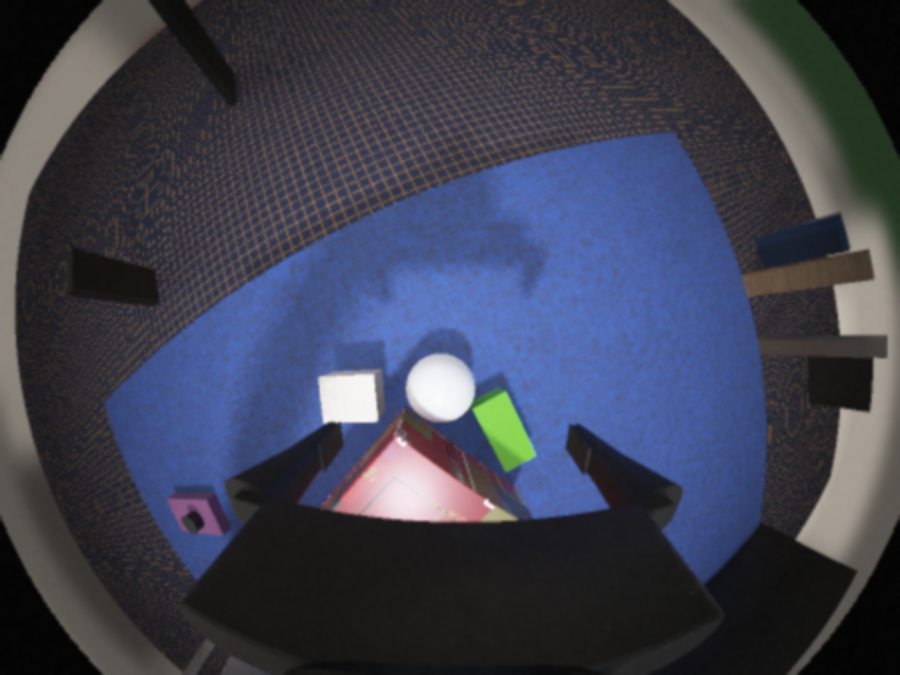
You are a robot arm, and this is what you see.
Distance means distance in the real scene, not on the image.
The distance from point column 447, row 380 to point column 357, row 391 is 7.2 cm.
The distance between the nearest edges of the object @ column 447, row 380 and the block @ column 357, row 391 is 2.4 cm.
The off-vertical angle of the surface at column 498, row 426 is 90°.
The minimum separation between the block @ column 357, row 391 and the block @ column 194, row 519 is 21.8 cm.
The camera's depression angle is 86°.
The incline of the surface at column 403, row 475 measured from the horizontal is 0°.
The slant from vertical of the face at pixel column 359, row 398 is 90°.
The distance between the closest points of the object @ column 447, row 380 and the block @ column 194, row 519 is 28.7 cm.
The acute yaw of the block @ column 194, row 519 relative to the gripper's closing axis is 14°.
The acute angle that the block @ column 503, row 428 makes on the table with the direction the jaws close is 62°.
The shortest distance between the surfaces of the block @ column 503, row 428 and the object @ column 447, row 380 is 0.5 cm.
